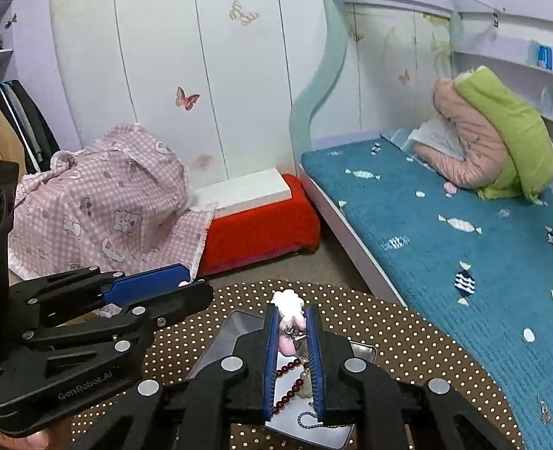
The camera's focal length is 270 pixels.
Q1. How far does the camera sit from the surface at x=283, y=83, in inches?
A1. Roughly 49.6 in from the viewpoint.

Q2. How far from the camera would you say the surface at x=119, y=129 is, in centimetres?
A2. It's 108.2 cm away.

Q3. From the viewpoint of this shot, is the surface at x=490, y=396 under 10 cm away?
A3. No.

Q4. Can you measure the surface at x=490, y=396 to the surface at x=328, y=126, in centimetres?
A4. Looks like 144.6 cm.

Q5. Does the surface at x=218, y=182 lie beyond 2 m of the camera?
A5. No.

